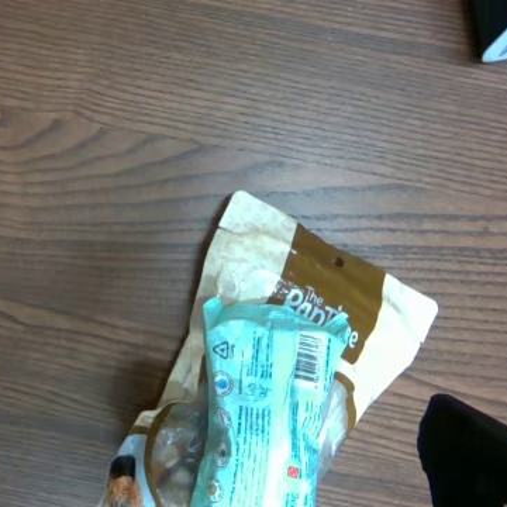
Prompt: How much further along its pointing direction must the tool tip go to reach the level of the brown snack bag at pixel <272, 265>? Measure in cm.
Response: Approximately 16.2 cm.

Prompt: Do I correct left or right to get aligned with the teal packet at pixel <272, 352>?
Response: From what I can see, right.

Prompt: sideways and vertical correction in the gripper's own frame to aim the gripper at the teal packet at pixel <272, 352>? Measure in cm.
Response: You'd move 4.3 cm right and 8.2 cm down.

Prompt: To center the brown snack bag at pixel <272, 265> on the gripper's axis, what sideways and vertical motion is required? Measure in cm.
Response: Shift 4.6 cm right and 4.9 cm down.

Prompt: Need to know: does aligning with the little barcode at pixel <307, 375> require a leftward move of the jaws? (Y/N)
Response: N.

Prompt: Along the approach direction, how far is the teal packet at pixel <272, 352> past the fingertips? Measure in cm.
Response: Approx. 12.5 cm.

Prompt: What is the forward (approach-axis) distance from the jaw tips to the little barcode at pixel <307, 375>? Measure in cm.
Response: 11.7 cm from the fingertips.

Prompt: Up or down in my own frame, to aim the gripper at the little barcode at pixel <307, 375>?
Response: You'd move down.

